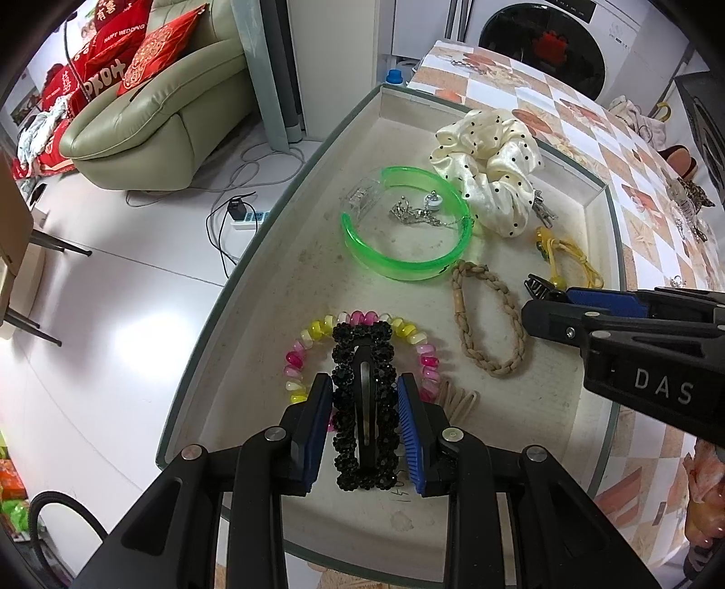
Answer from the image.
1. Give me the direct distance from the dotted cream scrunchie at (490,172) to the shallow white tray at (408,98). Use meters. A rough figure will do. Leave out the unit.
0.10
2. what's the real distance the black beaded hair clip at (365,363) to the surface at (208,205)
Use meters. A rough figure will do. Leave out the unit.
1.00
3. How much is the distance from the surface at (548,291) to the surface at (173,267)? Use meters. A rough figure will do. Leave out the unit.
0.99
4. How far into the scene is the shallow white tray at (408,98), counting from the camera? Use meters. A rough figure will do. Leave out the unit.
0.18
